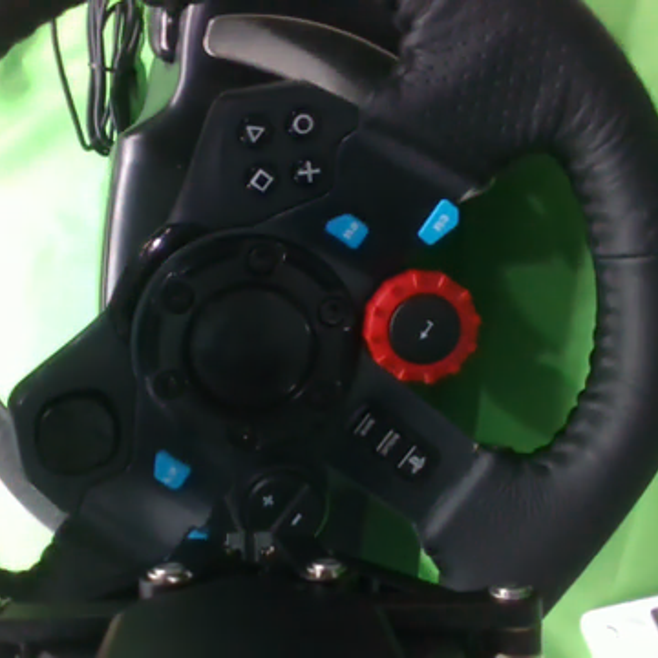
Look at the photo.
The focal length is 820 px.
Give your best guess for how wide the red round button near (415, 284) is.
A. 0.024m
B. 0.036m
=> B
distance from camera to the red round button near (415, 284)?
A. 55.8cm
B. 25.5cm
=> B
